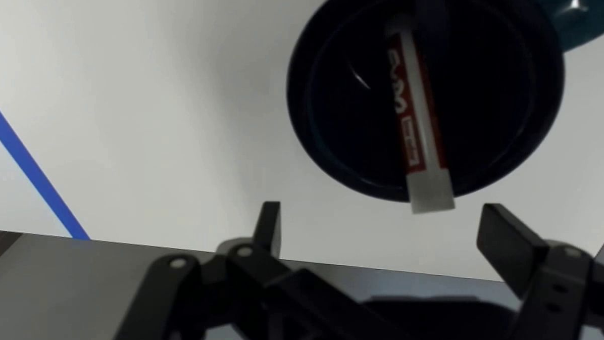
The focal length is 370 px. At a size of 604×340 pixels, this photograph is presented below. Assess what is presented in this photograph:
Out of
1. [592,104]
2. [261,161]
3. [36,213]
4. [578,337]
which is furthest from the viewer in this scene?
[36,213]

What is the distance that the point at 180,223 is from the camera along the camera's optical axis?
1.220ft

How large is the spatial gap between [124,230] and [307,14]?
30.6 cm

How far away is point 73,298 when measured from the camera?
3.158 ft

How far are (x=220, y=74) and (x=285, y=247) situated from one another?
0.18 metres

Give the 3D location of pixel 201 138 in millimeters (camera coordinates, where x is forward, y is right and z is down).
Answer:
(295, -80, -25)

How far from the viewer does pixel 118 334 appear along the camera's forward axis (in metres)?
0.08

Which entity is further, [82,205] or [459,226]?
[82,205]

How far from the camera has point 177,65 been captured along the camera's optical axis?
0.26 meters

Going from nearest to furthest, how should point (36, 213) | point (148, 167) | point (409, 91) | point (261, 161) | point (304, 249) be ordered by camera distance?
point (409, 91), point (261, 161), point (148, 167), point (304, 249), point (36, 213)

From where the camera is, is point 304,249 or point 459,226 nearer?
point 459,226

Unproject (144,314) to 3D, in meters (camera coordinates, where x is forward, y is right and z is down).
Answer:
(0.088, -0.037, 0.034)

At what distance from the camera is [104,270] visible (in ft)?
3.33

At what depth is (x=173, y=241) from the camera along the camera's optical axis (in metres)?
0.40

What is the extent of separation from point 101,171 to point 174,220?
8.0 cm

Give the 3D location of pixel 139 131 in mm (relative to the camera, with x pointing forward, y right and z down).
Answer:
(303, -131, -31)

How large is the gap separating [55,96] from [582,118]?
1.226ft

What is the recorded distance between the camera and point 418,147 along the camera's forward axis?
156 millimetres

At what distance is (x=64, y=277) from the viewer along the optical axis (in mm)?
1040

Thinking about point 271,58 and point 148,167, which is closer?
point 271,58

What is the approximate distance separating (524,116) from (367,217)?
18.9cm

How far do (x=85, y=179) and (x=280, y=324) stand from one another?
329mm

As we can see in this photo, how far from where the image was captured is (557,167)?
0.25 m
